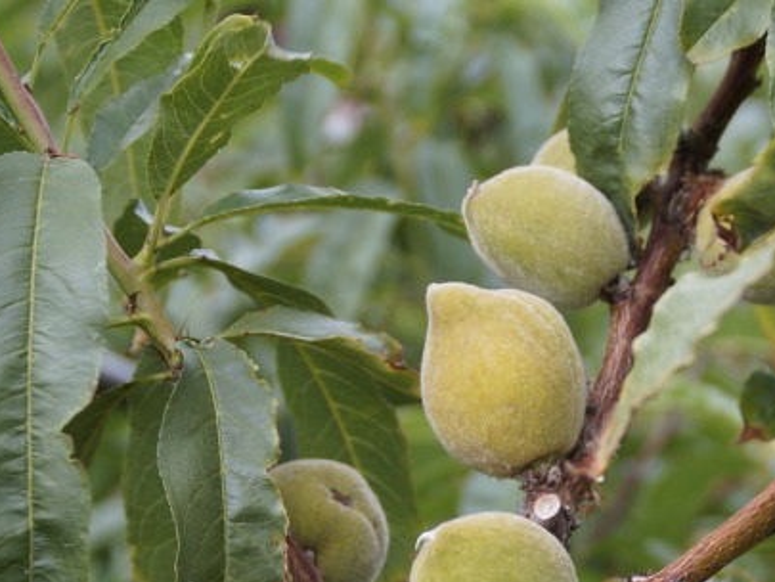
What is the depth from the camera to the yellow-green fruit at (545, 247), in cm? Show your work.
Edges: (476, 183), (595, 302)
True span across the line of sight ≈ 3.8 cm
Span in the image = √((595 - 476)² + (302 - 183)²) = 168 px
Focal length ≈ 2350 px
Depth = focal length · true span / span in the image = 2350 · 3.8 / 168 = 53.2 cm
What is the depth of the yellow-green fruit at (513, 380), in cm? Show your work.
Edges: (503, 289), (503, 478)
True span across the line of sight ≈ 4.1 cm
Span in the image = 478 - 289 = 189 px
Depth = focal length · true span / span in the image = 2350 · 4.1 / 189 = 51.0 cm
